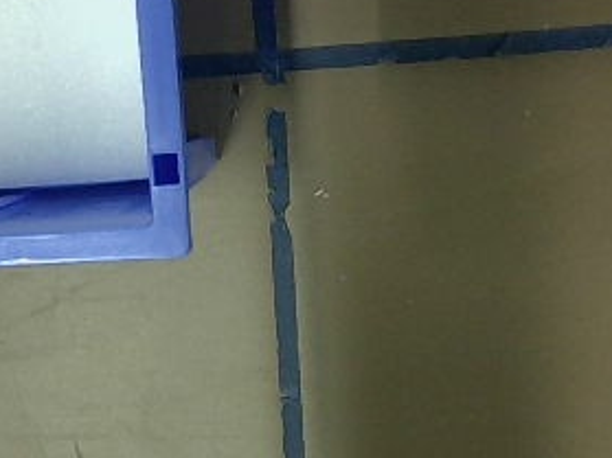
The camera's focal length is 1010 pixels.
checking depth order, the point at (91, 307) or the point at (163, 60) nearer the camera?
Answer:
point at (163, 60)
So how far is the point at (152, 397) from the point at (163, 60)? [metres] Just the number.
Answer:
0.209
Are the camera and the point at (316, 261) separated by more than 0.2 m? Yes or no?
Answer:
Yes.
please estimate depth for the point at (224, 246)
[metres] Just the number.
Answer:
0.480
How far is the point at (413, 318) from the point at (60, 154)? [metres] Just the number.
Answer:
0.181
